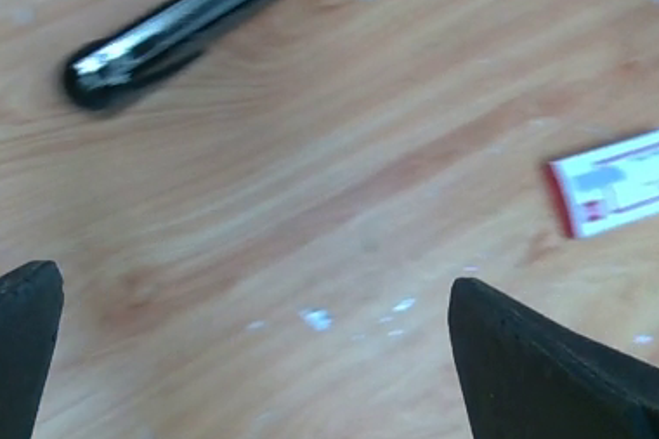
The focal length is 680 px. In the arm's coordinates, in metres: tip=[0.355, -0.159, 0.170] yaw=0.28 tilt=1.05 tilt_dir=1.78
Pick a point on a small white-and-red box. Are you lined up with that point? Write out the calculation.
Small white-and-red box: at (632, 179)
Where the gripper would land, going straight down: (206, 302)
Offset right in the picture ≈ 0.205 m
Offset up in the picture ≈ 0.065 m
Picture right, in the arm's axes = (cos(yaw), sin(yaw)) = (cos(0.28), sin(0.28)) = (0.961, 0.276)
Picture up, in the arm's axes = (-sin(yaw), cos(yaw)) = (-0.276, 0.961)
Move = offset right × picture right + offset up × picture up = 0.205 × (0.961, 0.276) + 0.065 × (-0.276, 0.961) = (0.179, 0.119) m
Goal = tip + move = (0.355, -0.159) + (0.179, 0.119) = (0.534, -0.040) m
Length of the move = √(0.179² + 0.119²) = 0.215 m
Lined up (within 0.02 m)? 0.215 ≥ 0.02, so no
